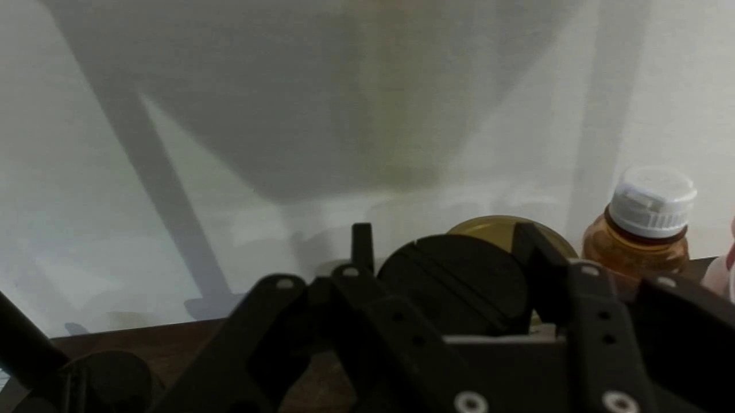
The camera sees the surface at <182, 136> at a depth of 0.36 m.
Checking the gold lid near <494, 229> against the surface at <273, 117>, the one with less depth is the gold lid near <494, 229>.
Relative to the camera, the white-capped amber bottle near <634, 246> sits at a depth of 0.18 m.
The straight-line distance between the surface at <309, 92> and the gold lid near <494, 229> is 0.19 m.
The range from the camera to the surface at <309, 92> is 0.34 m.
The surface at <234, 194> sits 0.40 m from the camera.
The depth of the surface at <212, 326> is 0.33 m.
